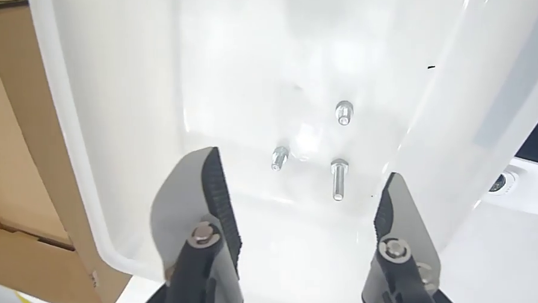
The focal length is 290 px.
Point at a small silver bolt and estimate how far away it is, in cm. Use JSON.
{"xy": [340, 166], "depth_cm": 22.8}
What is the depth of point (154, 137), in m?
0.247
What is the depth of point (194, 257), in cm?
8.4
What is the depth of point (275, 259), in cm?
24.6
